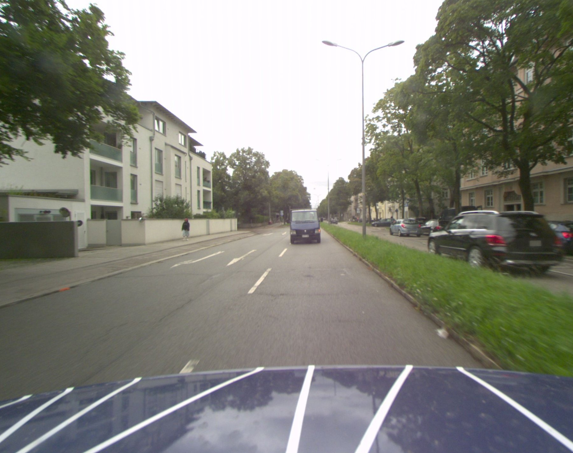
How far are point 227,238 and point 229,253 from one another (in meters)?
11.9

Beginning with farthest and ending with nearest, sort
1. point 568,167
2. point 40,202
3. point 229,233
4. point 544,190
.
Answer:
point 229,233 > point 544,190 > point 568,167 > point 40,202

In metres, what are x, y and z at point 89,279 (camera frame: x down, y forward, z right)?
(1.64, 9.57, -6.01)

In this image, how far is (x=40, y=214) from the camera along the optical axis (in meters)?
15.9

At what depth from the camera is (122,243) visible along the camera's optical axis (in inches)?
739

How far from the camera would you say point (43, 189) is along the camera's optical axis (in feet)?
62.0

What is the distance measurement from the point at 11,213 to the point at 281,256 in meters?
12.6

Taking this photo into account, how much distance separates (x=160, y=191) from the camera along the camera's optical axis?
27.6 metres

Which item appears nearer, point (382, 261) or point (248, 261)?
point (382, 261)

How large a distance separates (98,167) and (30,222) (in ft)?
24.9

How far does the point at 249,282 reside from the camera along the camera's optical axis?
786 cm

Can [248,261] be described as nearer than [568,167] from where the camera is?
Yes

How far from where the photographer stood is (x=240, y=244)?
68.2ft

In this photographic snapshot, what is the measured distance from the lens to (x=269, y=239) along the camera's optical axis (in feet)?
80.0

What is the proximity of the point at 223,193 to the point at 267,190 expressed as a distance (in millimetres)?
7189

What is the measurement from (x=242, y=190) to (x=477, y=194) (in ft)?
114

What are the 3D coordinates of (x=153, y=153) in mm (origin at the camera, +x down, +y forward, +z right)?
(-6333, 26178, -11432)

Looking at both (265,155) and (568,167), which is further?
(265,155)

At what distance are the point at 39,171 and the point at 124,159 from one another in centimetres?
489

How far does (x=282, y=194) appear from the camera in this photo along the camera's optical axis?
59865 millimetres

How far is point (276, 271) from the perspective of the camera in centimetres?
924

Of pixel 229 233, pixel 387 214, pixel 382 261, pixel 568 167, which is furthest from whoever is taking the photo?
pixel 387 214

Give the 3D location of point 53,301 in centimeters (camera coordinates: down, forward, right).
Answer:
(173, 726, -534)
